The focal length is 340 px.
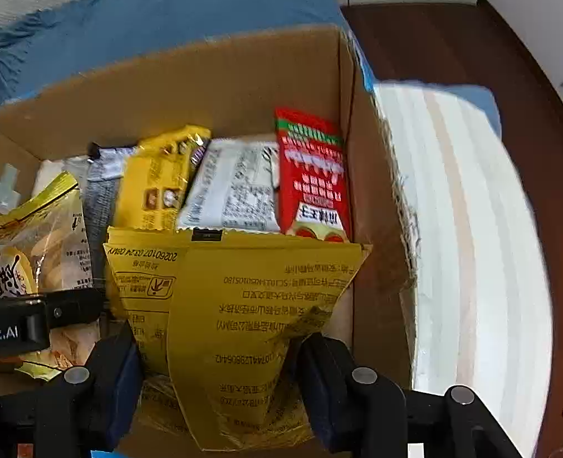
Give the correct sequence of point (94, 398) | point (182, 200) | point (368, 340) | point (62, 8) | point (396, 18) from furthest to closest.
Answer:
point (396, 18) → point (62, 8) → point (182, 200) → point (368, 340) → point (94, 398)

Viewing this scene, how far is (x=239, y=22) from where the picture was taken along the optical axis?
82.8cm

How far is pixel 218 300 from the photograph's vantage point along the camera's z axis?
0.088 meters

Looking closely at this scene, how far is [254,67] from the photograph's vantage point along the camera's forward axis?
0.219m

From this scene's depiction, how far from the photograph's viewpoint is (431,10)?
4.214 ft

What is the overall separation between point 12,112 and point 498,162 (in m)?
0.427

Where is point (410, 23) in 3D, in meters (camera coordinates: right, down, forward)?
(0.615, -0.892, 1.263)

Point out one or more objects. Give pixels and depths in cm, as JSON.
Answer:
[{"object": "yellow foil snack bag", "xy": [239, 316], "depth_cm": 8.8}, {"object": "blue sheet", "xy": [166, 4], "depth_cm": 88.6}, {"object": "striped white blanket", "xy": [473, 261], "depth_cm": 21.5}]

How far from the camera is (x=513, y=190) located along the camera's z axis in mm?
232

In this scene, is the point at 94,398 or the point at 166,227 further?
the point at 166,227

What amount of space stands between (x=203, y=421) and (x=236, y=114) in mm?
227

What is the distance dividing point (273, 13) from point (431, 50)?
0.774m

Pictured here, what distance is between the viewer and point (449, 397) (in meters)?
0.072

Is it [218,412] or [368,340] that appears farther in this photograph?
[368,340]

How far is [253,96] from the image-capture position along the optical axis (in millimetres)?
246

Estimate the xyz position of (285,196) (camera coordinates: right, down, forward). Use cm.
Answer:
(0.3, -2.2, 23.2)

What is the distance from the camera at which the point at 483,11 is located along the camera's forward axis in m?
1.273

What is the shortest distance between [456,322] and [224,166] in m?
0.200
